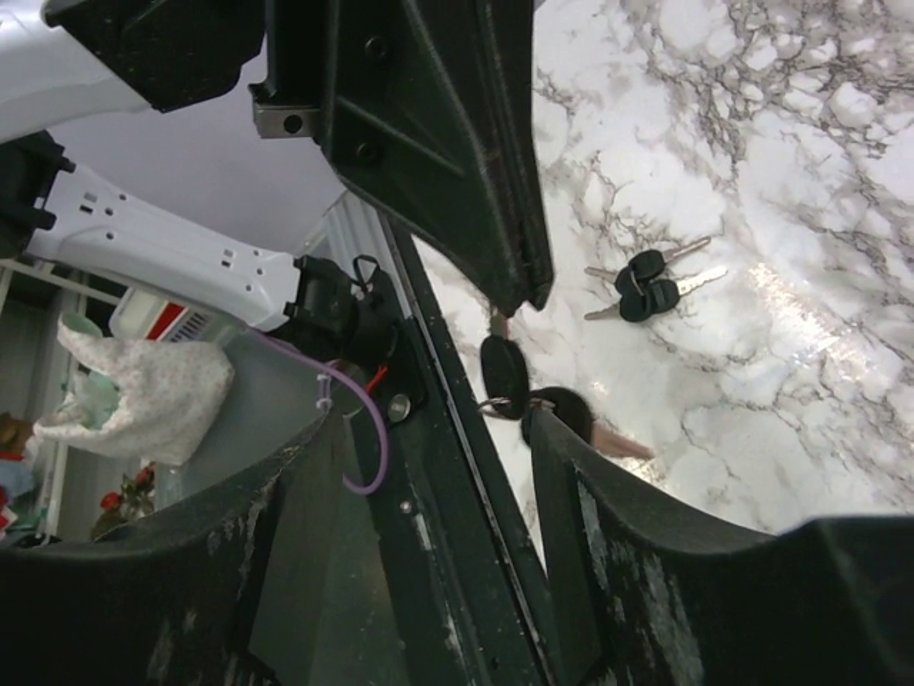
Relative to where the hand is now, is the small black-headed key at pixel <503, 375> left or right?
Right
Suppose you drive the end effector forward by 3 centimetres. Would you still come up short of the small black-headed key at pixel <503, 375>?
No
